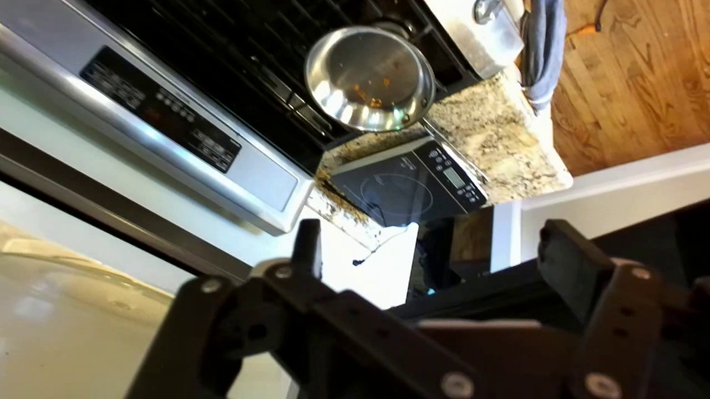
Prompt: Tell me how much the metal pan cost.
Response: Can't tell from the photo.

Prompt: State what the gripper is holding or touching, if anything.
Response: Nothing that can be seen.

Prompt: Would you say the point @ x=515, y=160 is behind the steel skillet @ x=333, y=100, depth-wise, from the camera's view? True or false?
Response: True.

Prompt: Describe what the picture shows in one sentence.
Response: A tilted view of a kitchen shows a shiny metal pan on a stove, a black portable cooktop on a speckled counter, and dark gripper parts in the foreground.

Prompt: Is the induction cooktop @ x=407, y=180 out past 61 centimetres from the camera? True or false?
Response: True.

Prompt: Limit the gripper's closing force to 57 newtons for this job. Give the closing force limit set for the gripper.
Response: 57 newtons

